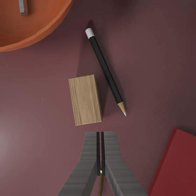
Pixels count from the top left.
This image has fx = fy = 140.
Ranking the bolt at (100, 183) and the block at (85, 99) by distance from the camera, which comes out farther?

The bolt

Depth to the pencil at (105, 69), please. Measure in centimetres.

About 17.0cm

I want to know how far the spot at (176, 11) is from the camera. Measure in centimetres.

About 17.7cm

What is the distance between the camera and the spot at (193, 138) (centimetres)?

About 16.2cm

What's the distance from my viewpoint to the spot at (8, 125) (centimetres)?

About 18.0cm

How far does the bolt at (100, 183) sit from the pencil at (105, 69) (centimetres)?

About 13.2cm

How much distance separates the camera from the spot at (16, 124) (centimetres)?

About 17.9cm

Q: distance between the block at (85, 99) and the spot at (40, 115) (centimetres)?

About 7.2cm

